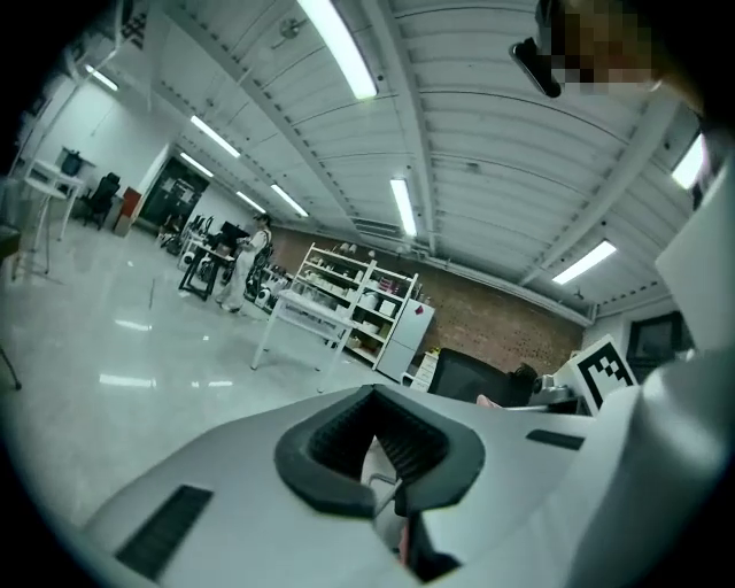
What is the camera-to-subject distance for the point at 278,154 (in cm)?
253.3

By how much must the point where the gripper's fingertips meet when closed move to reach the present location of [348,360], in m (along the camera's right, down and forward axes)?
(-0.401, 1.056, 2.900)

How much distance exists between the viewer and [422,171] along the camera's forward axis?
1.72 m

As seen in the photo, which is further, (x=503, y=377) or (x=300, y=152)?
(x=300, y=152)

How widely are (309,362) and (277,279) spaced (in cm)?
335.9

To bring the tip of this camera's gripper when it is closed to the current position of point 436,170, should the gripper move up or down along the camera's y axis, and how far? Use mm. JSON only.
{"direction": "up", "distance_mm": 1643}

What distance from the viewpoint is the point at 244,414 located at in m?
0.86

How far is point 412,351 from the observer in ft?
9.53

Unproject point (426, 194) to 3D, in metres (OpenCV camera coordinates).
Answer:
(0.749, -1.388, 2.048)

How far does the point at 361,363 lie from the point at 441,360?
2474mm

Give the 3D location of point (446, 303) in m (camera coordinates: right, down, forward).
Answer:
(1.577, 0.108, 3.437)

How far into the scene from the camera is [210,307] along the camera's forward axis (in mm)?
2004

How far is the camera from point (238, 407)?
88.1cm

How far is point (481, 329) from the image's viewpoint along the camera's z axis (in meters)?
3.06

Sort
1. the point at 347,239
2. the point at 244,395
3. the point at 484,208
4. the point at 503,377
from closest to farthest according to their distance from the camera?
the point at 503,377
the point at 244,395
the point at 484,208
the point at 347,239

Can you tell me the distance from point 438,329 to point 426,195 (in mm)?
2476

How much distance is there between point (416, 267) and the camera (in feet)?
12.71

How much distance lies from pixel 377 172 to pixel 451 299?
2737 millimetres

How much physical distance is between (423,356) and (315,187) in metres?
4.28

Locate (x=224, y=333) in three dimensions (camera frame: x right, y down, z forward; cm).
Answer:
(-168.4, 40.5, 163.7)

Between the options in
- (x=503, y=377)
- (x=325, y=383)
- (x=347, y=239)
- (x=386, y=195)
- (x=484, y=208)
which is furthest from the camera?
(x=347, y=239)

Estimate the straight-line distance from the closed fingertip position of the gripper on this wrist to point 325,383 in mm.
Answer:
1775

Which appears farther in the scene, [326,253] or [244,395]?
[326,253]

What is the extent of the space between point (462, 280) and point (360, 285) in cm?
217.4

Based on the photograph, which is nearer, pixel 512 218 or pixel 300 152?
pixel 512 218

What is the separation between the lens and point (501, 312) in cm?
297.0

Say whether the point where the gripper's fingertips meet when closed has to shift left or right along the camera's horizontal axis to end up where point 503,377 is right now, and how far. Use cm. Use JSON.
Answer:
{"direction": "right", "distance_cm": 76.4}
